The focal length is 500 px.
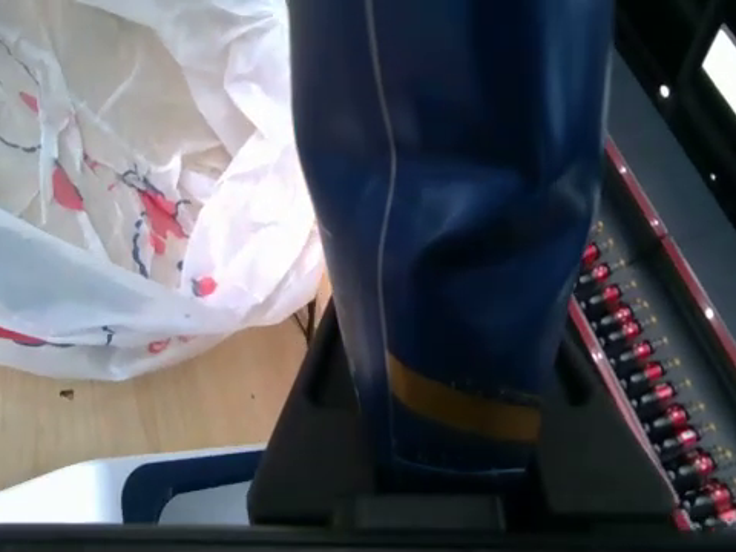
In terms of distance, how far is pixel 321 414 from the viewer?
0.079 metres

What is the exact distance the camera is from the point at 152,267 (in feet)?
1.033

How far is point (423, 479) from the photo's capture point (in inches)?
2.74

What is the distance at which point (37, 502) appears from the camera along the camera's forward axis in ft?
0.512

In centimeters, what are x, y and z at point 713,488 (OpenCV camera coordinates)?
(154.6, 95.1, 219.2)

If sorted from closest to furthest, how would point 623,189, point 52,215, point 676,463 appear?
point 52,215, point 676,463, point 623,189

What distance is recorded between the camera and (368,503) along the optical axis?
2.46 inches

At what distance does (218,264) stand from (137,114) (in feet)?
0.421

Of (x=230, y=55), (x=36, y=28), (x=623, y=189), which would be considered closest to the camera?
(x=36, y=28)

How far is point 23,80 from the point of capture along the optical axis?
0.294 m

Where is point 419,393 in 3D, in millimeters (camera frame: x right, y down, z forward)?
(6, 14, 62)

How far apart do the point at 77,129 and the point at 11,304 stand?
0.157 metres

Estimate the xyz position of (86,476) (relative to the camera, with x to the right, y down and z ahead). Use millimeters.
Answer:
(-85, 61, 158)

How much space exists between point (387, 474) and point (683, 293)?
287.6 centimetres

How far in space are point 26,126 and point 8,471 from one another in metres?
0.181

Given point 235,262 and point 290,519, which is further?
point 235,262

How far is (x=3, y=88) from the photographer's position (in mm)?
278

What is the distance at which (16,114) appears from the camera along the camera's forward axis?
277 millimetres

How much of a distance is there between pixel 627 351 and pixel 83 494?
107.98 inches

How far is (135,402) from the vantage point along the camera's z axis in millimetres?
258

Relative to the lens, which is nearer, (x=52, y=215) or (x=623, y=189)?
(x=52, y=215)

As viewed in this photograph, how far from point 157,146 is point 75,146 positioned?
0.239ft
